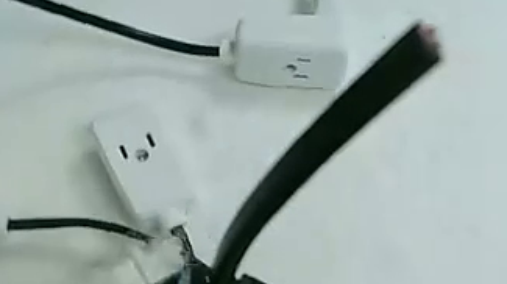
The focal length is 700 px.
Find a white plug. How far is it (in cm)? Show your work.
Location: (139, 153)
Endpoints: (121, 112), (174, 226)
Apparent size = sqrt((174 - 121)^2 + (226 - 112)^2) = 126 px
Physical size ≈ 5.2 cm
Distance = focal length * physical size / apparent size = 700 * 5.2 / 126 = 28.9 cm
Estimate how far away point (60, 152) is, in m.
0.30
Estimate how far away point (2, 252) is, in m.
0.28
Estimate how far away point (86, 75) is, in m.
0.32
